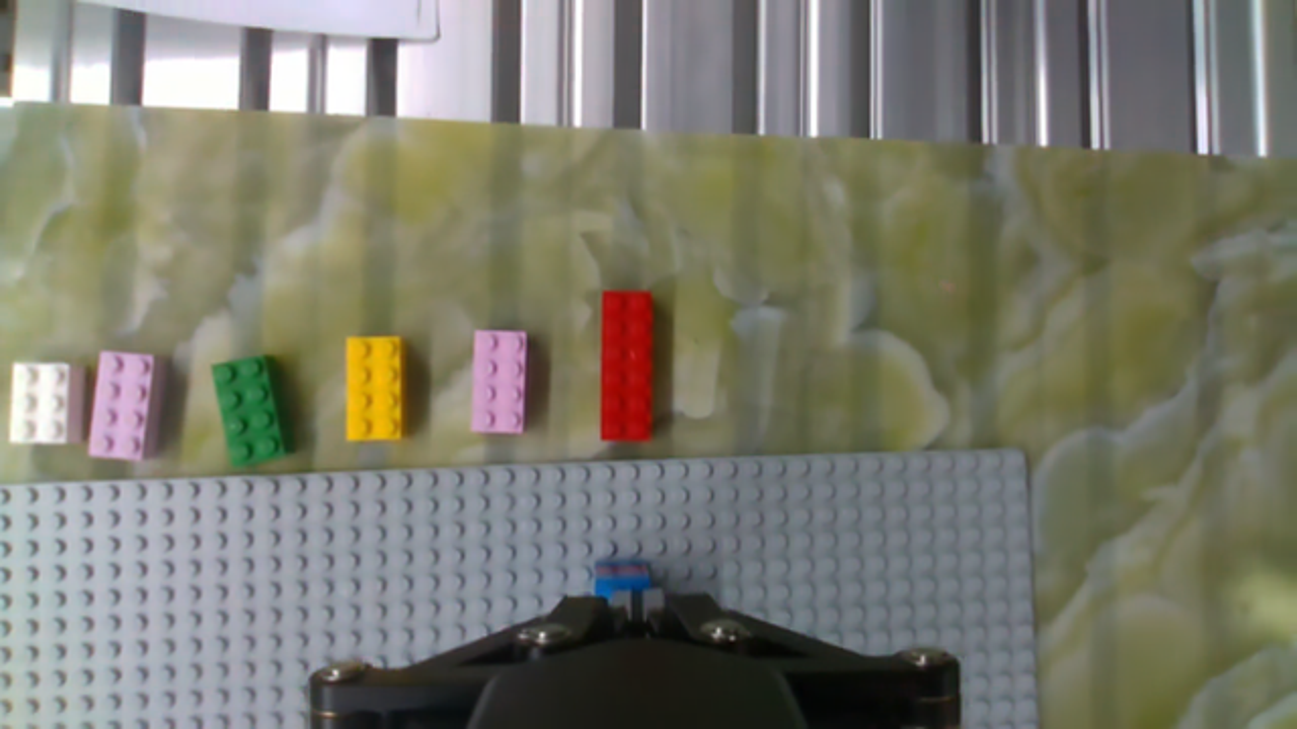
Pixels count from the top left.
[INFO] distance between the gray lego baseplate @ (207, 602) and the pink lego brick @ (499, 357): 11 cm
